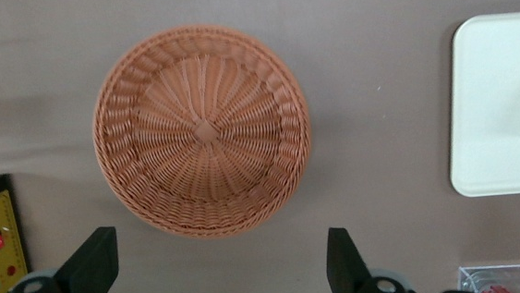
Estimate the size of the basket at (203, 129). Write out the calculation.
True size ≈ 29.1 cm
Edges: (93, 131), (309, 131)
Apparent size = 309 - 93 = 216 px
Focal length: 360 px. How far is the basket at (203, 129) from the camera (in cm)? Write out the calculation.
Depth = focal length * true size / apparent size = 360 * 29.1 / 216 = 48.5 cm
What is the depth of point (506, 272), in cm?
57.3
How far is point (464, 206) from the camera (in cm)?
55.3
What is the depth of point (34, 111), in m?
0.532
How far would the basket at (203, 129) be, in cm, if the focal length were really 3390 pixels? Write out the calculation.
Depth = focal length * true size / apparent size = 3390 * 29.1 / 216 = 456.7 cm
